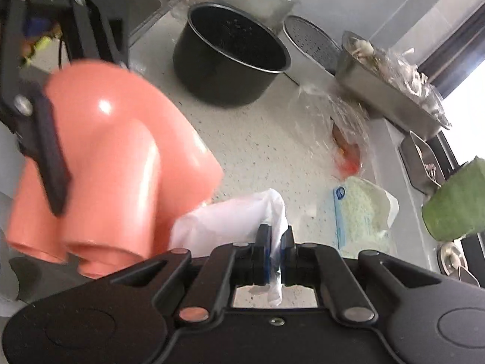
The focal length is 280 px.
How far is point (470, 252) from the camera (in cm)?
44.1
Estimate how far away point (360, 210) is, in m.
0.452
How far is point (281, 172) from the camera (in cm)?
46.7
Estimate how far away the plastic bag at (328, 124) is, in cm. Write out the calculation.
Real span ≈ 17.7 cm
Opposite edges: (324, 92), (336, 177)
Span in the image = √((336 − 324)² + (177 − 92)²) = 86 px
Distance from the camera = focal length × real span / span in the image = 280 × 17.7 / 86 = 57.6 cm
